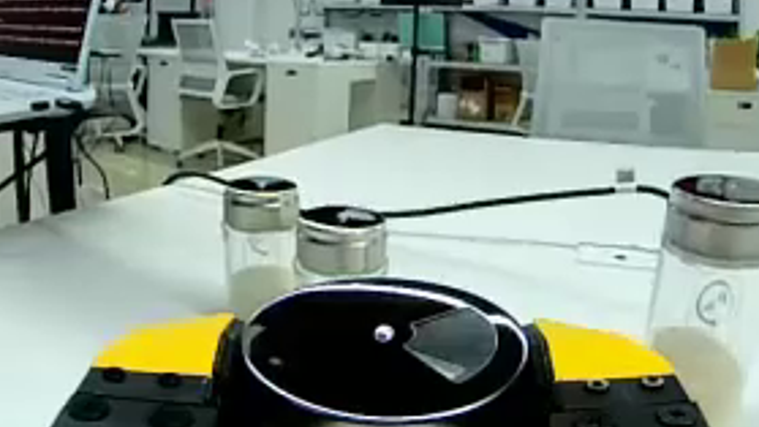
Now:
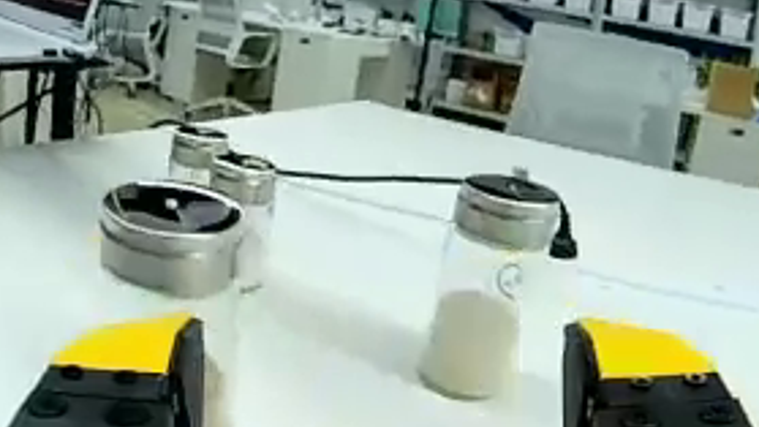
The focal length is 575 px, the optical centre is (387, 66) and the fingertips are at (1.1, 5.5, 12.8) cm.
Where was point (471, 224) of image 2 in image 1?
[694, 240]
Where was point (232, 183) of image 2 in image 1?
[331, 248]
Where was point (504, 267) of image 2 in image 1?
[706, 288]
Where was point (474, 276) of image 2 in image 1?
[679, 305]
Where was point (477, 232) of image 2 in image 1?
[699, 250]
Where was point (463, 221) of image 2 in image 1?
[681, 239]
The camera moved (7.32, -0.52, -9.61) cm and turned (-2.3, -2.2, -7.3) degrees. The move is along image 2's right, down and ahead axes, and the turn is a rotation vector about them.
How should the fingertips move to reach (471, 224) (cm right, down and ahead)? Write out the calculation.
In image 1: (694, 240)
Lens distortion: too large to triangulate
Depth ≈ 28.2 cm
Right of the camera ≈ 4.3 cm
Down from the camera ≈ 8.0 cm
Offset = (right, down, depth) - fingertips = (4.3, 8.0, 28.2) - (1.1, 5.5, 12.8) = (3.2, 2.5, 15.4) cm
Would closing now pinch that exact spot? no
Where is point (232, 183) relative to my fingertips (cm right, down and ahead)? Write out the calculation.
In image 1: (331, 248)
Lens distortion: small
With the camera's turn undone = (331, 248) rotated by (2.3, 2.2, 7.3) degrees = (333, 215)
Shift in x = 333 - 232 = 101 px
Pixels from centre = 333 - 387 = -54 px
Depth = (focal length × move right - pixels from centre × move ahead) / shift = (575 × 7.32 - (-54) × (-9.61)) / 101 = (4209 - 518.94) / 101 = 3690.06 / 101 = 36.5 cm
Right of the camera ≈ -10.2 cm
Down from the camera ≈ 7.8 cm
Offset = (right, down, depth) - fingertips = (-10.2, 7.8, 36.5) - (1.1, 5.5, 12.8) = (-11.3, 2.3, 23.7) cm
Would closing now pinch that exact spot? no
